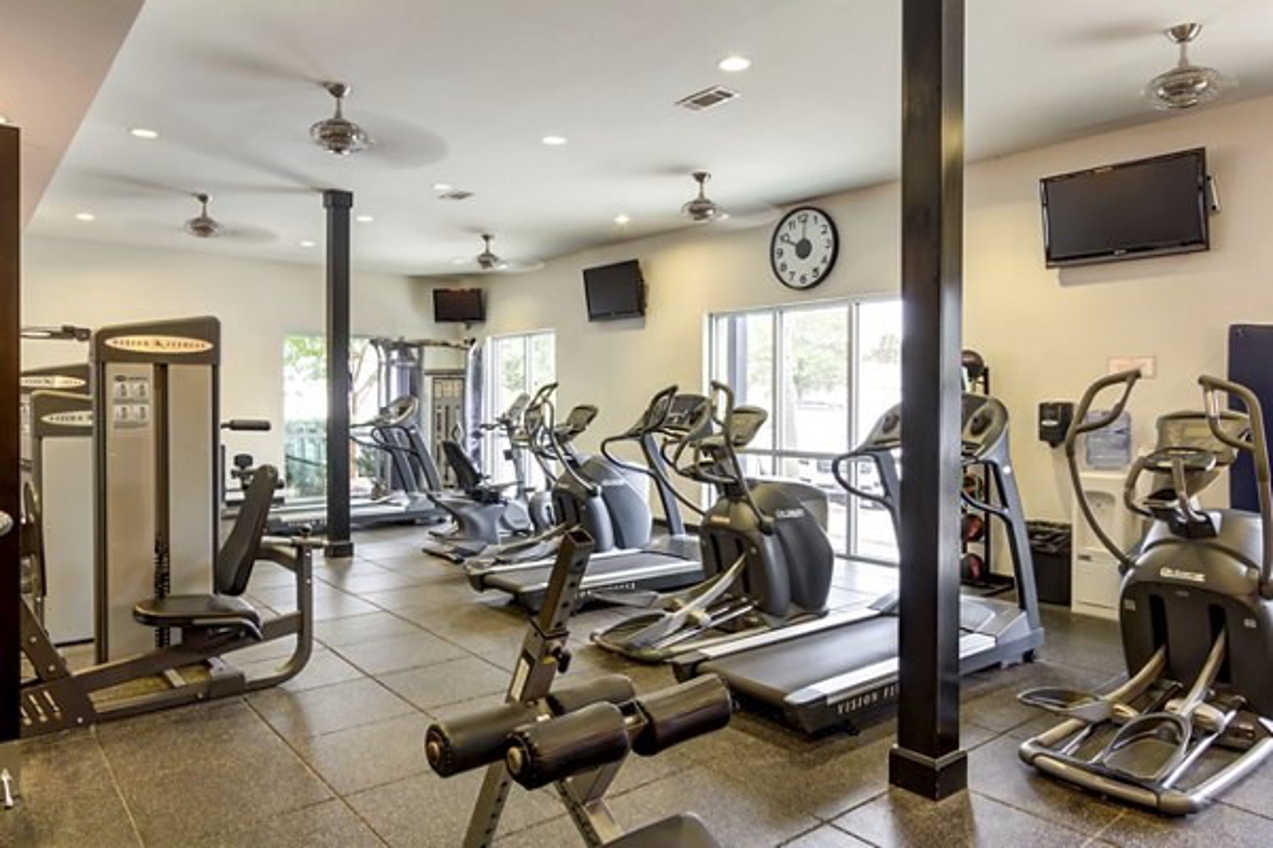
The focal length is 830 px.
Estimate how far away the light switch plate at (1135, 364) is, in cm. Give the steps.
Endpoints: (1108, 367), (1156, 367)
Physical size ≈ 30.9 cm
Size in pixels = 1156 − 1108 = 48 px
Depth = focal length × physical size / size in pixels = 830 × 30.9 / 48 = 534.3 cm
